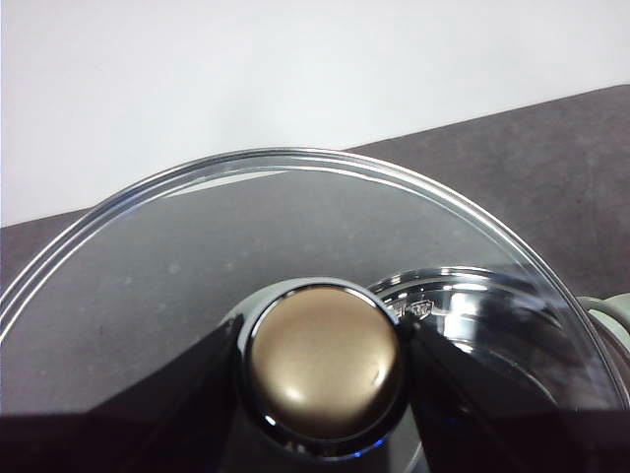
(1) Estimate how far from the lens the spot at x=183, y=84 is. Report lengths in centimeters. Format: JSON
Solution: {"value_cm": 66.6}
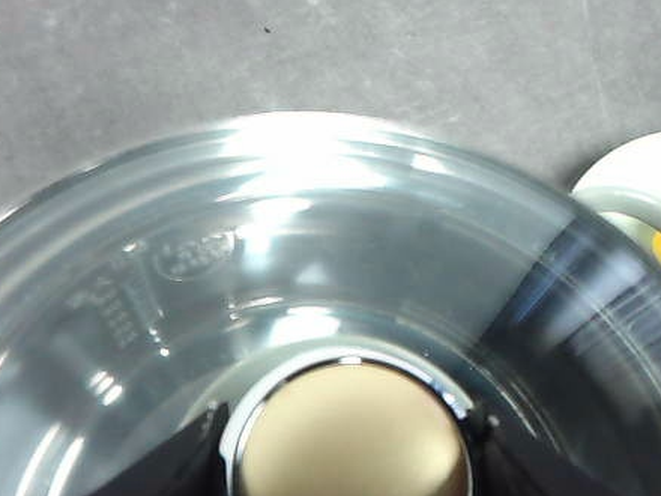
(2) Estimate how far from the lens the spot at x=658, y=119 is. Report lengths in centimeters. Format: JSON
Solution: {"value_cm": 41.4}
